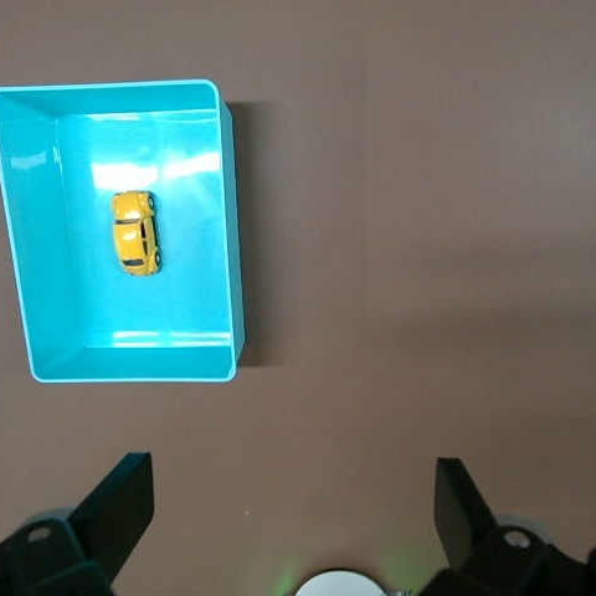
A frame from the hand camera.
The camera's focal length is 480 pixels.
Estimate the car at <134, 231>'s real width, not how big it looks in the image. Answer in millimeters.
Approx. 49 mm.

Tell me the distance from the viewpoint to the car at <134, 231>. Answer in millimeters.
Approx. 578 mm.

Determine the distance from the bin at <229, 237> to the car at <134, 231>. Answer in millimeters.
Approx. 132 mm.

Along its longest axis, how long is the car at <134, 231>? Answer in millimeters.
Approx. 102 mm.

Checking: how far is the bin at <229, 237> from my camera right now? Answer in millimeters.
Approx. 532 mm.

